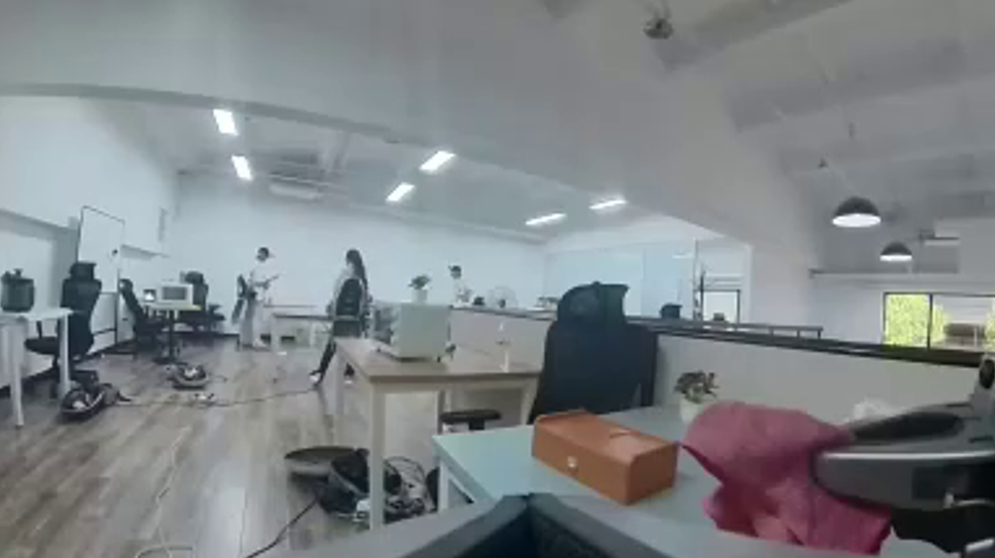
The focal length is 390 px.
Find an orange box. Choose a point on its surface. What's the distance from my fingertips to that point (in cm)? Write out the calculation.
Where the fingertips would meet: at (547, 475), depth ≈ 11.0 cm
Orange box: at (602, 452), depth ≈ 61.7 cm
Ahead = object depth − fingertip depth = 61.7 − 11.0 = 50.7 cm
Right of the fingertips ≈ 12.8 cm
Down from the fingertips ≈ 20.8 cm
Distance = √(ahead² + right² + down²) = √(50.7² + 12.8² + 20.8²) = 56.3 cm
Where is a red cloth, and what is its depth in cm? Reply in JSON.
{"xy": [795, 468], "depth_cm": 19.4}
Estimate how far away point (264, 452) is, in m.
2.11
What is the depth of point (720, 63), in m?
3.36
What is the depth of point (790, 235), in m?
5.15
